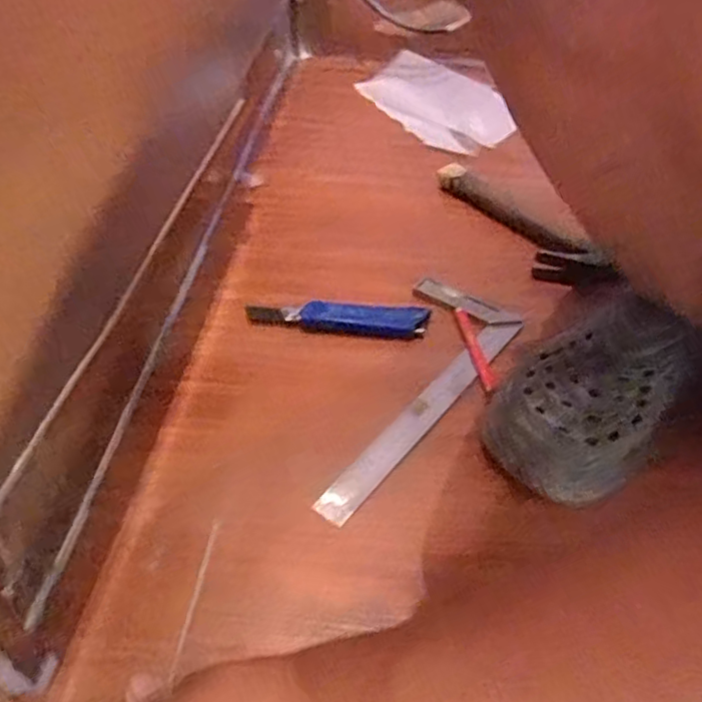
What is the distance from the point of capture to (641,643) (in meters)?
0.38

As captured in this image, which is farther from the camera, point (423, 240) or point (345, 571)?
point (423, 240)

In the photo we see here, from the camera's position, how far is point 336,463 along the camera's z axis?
1.533 ft

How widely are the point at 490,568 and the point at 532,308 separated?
0.30m

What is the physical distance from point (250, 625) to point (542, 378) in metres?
0.28

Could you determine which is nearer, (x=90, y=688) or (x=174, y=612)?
(x=90, y=688)

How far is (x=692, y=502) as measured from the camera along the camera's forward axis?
1.535 feet

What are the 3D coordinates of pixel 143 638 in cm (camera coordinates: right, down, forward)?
(-12.8, 17.8, 36.5)

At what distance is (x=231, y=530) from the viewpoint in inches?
16.64

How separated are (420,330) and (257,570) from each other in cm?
28.4

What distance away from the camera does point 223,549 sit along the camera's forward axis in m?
0.41

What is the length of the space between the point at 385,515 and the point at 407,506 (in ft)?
0.06

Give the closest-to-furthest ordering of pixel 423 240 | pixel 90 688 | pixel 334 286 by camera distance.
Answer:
pixel 90 688 < pixel 334 286 < pixel 423 240

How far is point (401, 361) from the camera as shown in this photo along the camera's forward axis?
0.56 m

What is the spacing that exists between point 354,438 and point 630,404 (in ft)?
0.71

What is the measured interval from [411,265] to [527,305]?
0.14m

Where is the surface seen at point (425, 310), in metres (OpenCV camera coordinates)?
(0.076, -0.039, 0.602)

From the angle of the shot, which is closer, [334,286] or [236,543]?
[236,543]

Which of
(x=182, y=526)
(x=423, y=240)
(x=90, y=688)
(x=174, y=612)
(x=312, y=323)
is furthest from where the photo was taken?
(x=423, y=240)

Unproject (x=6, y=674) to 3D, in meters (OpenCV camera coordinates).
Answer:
(-0.185, 0.175, 0.323)

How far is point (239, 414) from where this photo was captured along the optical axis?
50.5 cm

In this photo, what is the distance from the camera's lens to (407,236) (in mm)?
754

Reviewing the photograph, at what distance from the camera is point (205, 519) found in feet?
1.41
